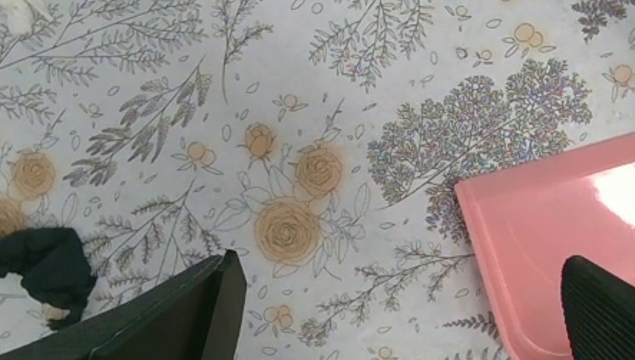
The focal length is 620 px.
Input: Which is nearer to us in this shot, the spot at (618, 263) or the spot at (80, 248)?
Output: spot at (618, 263)
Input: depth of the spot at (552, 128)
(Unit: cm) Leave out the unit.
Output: 33.6
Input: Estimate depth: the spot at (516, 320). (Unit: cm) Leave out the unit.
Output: 34.5
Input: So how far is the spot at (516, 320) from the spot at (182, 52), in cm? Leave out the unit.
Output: 25.1
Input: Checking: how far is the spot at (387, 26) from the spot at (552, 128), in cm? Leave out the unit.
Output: 11.1
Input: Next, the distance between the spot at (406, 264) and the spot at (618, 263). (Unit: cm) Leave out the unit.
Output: 12.3
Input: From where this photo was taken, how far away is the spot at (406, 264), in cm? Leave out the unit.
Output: 36.0
